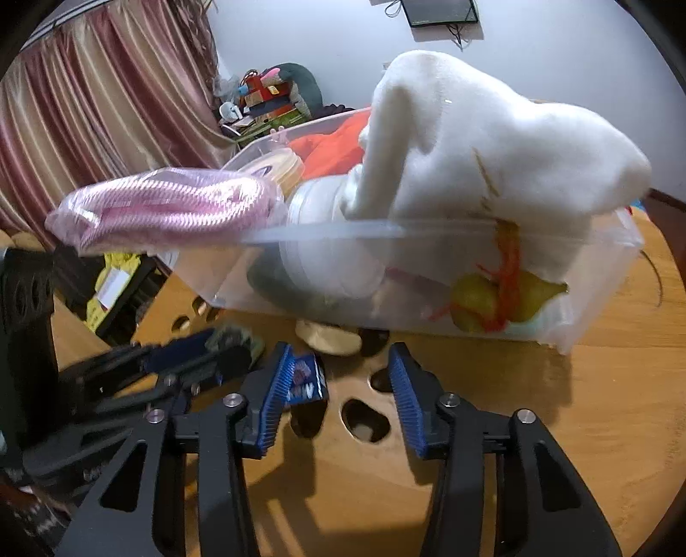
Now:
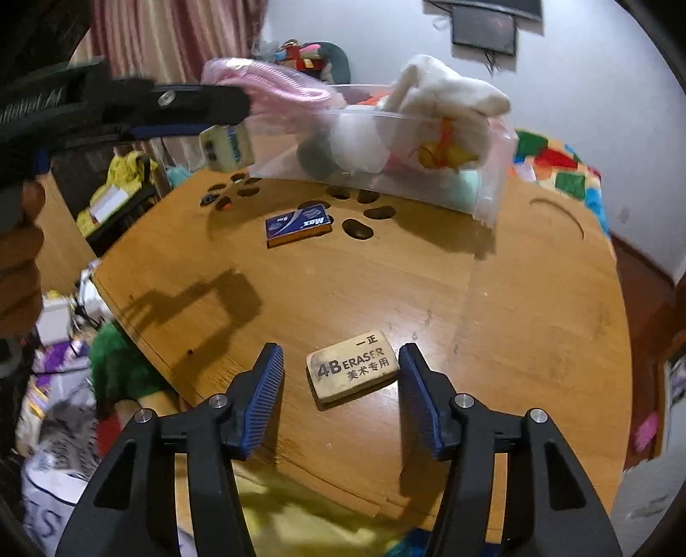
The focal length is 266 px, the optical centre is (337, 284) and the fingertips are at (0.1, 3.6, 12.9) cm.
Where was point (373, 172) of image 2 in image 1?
[366, 295]
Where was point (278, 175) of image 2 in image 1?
[240, 305]
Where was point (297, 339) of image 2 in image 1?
out of view
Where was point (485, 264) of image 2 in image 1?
[559, 431]
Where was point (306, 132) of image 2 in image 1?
[251, 248]
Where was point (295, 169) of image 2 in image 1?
[256, 299]
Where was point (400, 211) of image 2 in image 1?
[425, 359]
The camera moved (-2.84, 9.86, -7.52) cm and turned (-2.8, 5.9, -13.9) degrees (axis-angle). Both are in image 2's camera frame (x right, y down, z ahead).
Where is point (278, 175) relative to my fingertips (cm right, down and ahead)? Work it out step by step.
Same point in image 1: (240, 305)
Lens distortion: too large to triangulate
Depth by eye: about 25.0 cm
Right of the camera: about -6.0 cm
Down from the camera: about -11.1 cm
From the fingertips = (right, down, depth) - fingertips = (-6.0, -11.1, 25.0) - (0.1, 3.6, 12.9) = (-6.1, -14.7, 12.1) cm
Is that point where the fingertips would close? no
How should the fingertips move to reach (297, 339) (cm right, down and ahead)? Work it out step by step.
Same point in image 1: out of view, so can't triangulate
Depth by eye: about 13.9 cm
Right of the camera = (x - centre x) * depth / focal length = (297 - 337) * 13.9 / 266 = -2.1 cm
Down from the camera = (y - centre y) * depth / focal length = (339 - 284) * 13.9 / 266 = 2.9 cm
From the fingertips = (right, down, depth) - fingertips = (-2.1, 2.9, 13.9) - (0.1, 3.6, 12.9) = (-2.2, -0.7, 1.0) cm
Is that point where the fingertips would close? maybe
